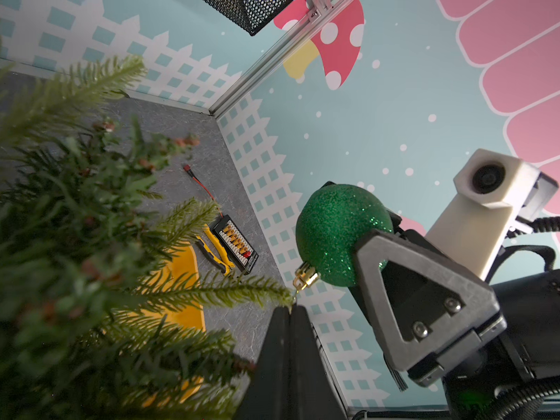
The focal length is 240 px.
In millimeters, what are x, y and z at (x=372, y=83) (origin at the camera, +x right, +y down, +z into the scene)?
(225, -286, 555)

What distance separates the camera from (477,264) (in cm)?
15.3

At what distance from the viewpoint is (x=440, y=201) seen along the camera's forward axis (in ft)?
1.754

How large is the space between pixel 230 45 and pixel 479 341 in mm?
660

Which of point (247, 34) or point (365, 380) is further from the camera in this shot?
point (365, 380)

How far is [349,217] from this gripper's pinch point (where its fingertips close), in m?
0.063

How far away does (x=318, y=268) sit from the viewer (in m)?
0.131

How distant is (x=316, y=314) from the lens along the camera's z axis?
77.9 centimetres

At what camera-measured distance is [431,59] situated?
1.615 feet

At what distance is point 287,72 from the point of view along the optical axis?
2.133 feet

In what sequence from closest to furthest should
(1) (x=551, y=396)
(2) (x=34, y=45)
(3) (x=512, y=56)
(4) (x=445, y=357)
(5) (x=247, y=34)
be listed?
(4) (x=445, y=357), (1) (x=551, y=396), (2) (x=34, y=45), (3) (x=512, y=56), (5) (x=247, y=34)

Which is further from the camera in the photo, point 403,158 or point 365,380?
point 365,380

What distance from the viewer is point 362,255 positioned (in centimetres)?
11.7

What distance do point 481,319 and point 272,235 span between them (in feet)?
2.188

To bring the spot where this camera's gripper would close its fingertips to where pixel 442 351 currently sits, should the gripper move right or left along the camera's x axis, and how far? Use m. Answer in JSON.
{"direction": "right", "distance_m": 0.094}

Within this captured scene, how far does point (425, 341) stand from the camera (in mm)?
132

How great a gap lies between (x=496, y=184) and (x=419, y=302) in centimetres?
9.4

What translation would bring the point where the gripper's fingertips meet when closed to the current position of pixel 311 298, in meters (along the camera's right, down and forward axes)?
(0.103, 0.225, 0.683)

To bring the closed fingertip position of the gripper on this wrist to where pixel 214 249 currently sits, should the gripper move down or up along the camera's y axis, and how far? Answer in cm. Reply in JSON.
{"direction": "down", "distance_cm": 3.9}

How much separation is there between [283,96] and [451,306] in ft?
2.142

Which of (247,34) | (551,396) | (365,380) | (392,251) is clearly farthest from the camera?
(365,380)

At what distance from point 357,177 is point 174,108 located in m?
0.526

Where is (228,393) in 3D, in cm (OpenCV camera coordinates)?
(-1.8, 6.0, 8.5)

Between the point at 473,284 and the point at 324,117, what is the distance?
0.572 metres

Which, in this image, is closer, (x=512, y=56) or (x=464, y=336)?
(x=464, y=336)

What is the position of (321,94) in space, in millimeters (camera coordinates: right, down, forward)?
(113, -290, 617)

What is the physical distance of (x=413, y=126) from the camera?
0.532 metres
